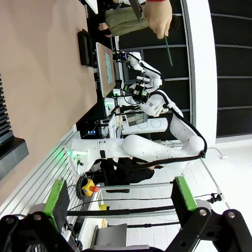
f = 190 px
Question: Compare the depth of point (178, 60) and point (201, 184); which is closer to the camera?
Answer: point (201, 184)

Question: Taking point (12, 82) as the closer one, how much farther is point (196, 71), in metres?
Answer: 4.1 m

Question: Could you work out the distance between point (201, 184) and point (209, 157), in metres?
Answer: 1.2 m

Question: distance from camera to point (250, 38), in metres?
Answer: 4.1 m

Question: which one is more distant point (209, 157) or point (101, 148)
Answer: point (209, 157)

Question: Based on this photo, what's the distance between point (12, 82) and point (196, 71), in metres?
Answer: 4.7 m

